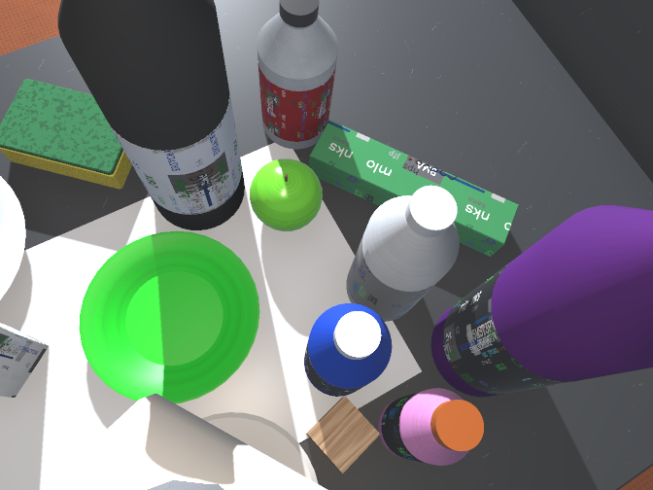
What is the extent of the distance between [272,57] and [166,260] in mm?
202

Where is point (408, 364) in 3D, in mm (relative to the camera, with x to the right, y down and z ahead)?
(75, 108, 490)

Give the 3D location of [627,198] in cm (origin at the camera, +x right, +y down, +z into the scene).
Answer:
(31.6, -4.8, 56.3)

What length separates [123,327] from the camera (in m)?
0.478

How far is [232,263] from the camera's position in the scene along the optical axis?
0.491 metres

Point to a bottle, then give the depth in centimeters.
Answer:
(296, 73), 44.0 centimeters

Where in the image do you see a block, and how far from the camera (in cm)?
(343,434), 43.5 cm

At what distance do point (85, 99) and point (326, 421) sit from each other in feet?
1.205

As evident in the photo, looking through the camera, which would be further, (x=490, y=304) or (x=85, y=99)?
(x=85, y=99)

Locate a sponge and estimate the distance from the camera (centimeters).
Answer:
(61,135), 49.9 centimeters

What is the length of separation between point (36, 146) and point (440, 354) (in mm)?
406

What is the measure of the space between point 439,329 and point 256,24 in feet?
1.261

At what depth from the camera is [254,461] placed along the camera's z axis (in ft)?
0.859

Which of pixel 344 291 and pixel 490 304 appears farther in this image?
pixel 344 291

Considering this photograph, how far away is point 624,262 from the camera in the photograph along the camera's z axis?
0.800 ft

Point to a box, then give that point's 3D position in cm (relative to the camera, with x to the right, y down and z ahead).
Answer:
[404,175], at (7.4, -6.5, 51.0)

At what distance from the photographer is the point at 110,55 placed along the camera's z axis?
0.289 meters

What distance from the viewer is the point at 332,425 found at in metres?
0.437

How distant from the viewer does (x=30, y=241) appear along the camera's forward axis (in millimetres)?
503

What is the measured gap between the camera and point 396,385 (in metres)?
0.483
